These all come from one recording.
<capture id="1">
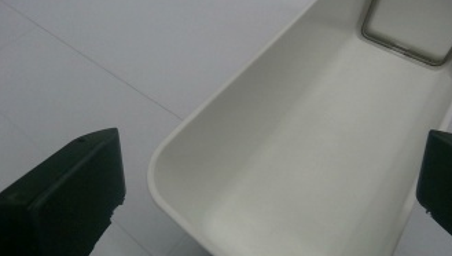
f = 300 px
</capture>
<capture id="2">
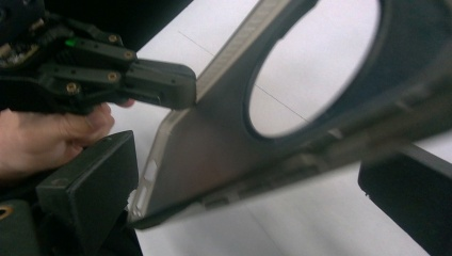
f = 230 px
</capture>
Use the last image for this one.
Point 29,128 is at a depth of 15 centimeters.
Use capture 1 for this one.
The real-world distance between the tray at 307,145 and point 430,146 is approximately 15 centimeters.
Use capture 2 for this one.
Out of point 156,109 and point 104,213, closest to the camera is point 104,213.
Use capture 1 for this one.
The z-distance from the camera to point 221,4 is 34 centimeters.
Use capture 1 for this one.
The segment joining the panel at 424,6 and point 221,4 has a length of 21 centimeters.
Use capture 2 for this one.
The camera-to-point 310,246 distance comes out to 16 centimeters.
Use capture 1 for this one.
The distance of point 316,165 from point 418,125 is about 9 centimeters.
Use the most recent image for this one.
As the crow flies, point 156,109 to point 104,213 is 27 centimeters.
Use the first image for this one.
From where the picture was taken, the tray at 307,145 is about 23 centimeters away.
